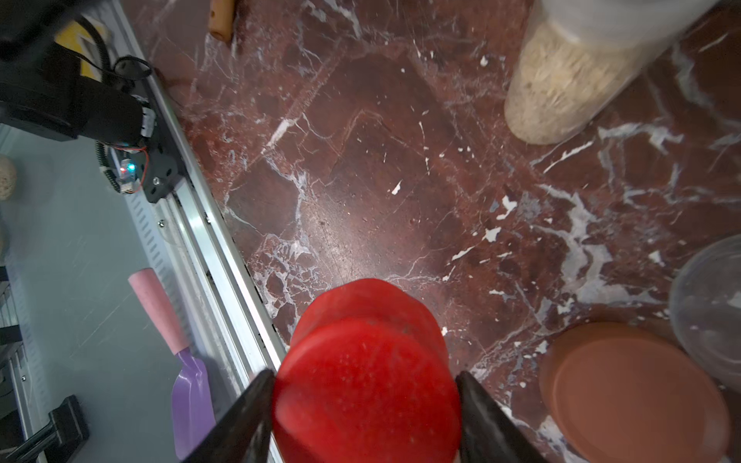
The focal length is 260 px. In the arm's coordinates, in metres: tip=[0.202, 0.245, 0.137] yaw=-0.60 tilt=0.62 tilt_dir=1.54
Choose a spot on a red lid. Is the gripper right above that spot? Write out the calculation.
Red lid: pixel (367, 384)
Going straight down, the gripper lands at: (420, 306)
Error right in the image ≈ 0.009 m (as if seen from straight overhead; perspective puts the point's pixel left of the landing spot)
Error up in the image ≈ 0.010 m (as if seen from straight overhead; perspective puts the point's pixel below the landing spot)
Image right, in the arm's axes = (cos(yaw), sin(yaw)) = (cos(-0.60), sin(-0.60)) = (0.825, -0.565)
Image up, in the arm's axes = (-sin(yaw), cos(yaw)) = (0.565, 0.825)
Move = error right × image right + error up × image up = 0.009 × (0.825, -0.565) + 0.010 × (0.565, 0.825) = (0.013, 0.003) m
New position = tip + move = (0.202, 0.245) + (0.013, 0.003) = (0.215, 0.248) m
Length of the move = √(0.013² + 0.003²) = 0.013 m
Lined up (within 0.02 m)? 0.013 < 0.02, so yes
